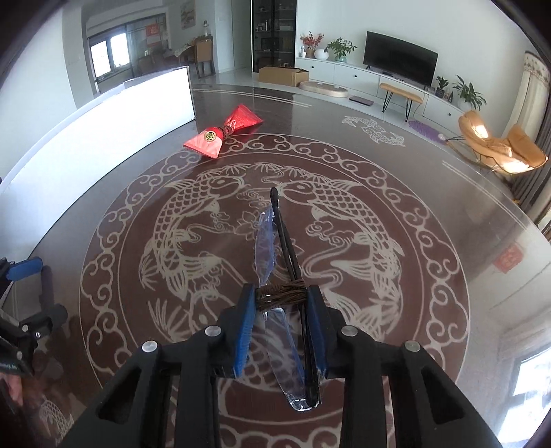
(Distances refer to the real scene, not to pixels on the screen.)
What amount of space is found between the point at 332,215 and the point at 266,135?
0.488 ft

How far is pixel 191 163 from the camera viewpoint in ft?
0.674

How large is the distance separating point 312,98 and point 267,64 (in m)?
3.233

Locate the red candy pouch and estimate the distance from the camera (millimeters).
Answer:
(224, 132), 220 millimeters

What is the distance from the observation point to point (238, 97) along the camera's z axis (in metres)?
0.361

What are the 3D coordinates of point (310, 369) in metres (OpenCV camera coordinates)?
(0.016, 0.068, 0.094)

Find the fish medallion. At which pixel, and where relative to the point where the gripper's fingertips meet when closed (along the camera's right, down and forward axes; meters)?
(275, 261), offset (-0.003, -0.021, 0.006)

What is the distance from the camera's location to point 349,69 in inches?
73.68

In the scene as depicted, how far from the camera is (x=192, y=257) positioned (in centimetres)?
13.6

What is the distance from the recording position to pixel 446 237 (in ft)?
0.491

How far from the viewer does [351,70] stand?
6.137 ft

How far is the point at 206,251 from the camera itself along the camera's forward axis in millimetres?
139

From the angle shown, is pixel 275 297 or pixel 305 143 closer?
pixel 275 297

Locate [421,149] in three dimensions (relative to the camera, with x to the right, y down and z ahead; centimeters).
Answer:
(21.8, -13.5, 25.3)

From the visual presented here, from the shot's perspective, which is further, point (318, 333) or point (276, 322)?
point (276, 322)

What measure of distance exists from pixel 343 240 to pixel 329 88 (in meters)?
2.675

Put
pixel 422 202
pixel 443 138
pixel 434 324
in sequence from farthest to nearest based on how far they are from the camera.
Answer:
1. pixel 443 138
2. pixel 422 202
3. pixel 434 324

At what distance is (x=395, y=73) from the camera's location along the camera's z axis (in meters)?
1.667

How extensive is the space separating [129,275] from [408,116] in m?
2.732
